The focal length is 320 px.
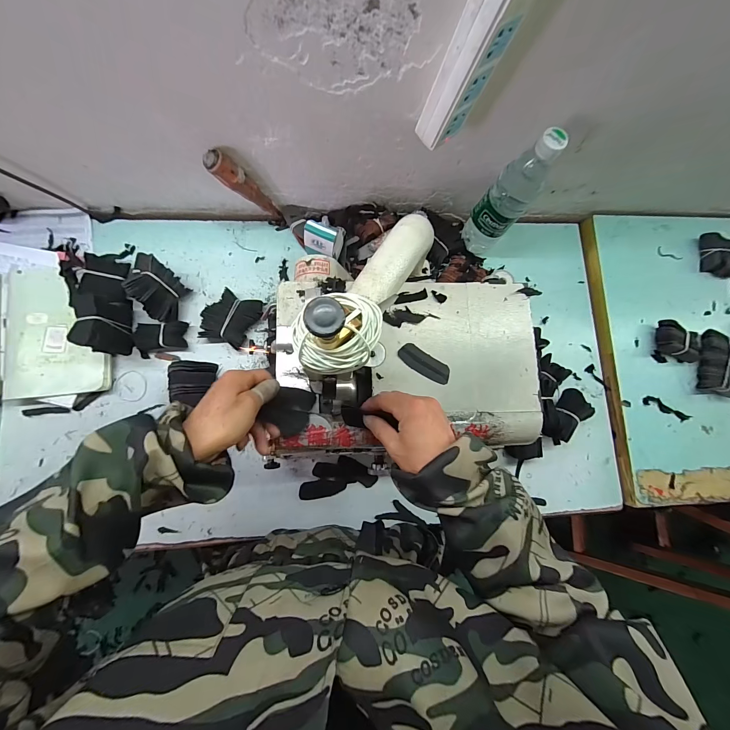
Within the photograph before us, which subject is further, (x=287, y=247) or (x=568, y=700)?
(x=287, y=247)

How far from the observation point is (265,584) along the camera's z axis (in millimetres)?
258

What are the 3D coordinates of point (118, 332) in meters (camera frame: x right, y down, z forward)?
(-0.376, -0.049, 0.483)

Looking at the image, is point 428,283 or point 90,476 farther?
point 428,283

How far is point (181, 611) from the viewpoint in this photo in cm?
23.4

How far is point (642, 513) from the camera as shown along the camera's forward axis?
1.197 meters

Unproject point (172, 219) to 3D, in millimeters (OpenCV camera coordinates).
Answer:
(-352, -268, 581)

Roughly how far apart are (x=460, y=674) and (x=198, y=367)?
1.649 ft

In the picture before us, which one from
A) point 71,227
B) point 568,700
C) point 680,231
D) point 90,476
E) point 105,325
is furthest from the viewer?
point 680,231

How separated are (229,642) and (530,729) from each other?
0.653 feet

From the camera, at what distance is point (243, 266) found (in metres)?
0.564

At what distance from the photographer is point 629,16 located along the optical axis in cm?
30.3

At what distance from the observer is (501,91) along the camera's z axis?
0.370m

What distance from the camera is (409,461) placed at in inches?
11.92

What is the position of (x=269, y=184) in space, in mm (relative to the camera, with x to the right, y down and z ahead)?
(-155, -291, 511)

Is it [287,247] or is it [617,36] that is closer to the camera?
[617,36]

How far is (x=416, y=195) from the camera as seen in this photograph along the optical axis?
0.551m

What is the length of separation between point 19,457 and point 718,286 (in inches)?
49.91

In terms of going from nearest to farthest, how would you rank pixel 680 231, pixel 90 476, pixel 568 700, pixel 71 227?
1. pixel 568 700
2. pixel 90 476
3. pixel 71 227
4. pixel 680 231

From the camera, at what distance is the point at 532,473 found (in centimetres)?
54.4

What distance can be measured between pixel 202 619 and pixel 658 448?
71.0cm

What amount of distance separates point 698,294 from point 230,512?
95.0cm

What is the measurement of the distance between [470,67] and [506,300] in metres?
0.254
